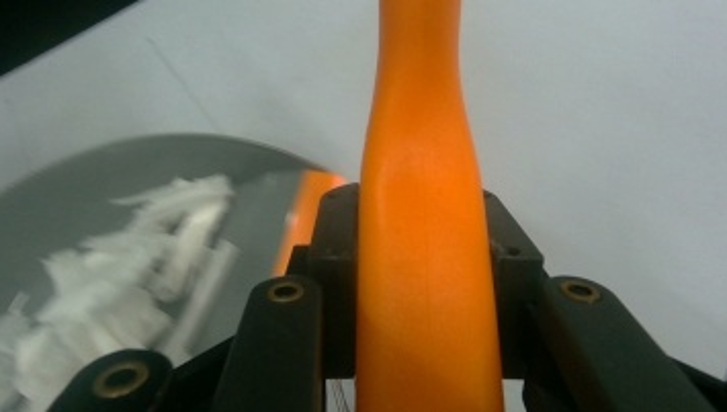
Q1. What's the length of the vector from the spot near (x=422, y=206) to the spot at (x=130, y=222)? Answer in millimeters.
A1. 161mm

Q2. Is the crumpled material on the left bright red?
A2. No, the crumpled material on the left is white.

Q3. Tell me how far into the scene the spot at (x=287, y=197) sits, measured from the camera. Answer in millimeters.
A3. 191mm

Q4. Roughly how far is the spot at (x=476, y=372) from the spot at (x=336, y=363) in the actual scene? Answer in millimeters.
A4. 25mm

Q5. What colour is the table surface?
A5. White or light grey

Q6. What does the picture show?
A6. A black gripper holds a smooth orange object, with crumpled white pieces on a round grey surface to the left.

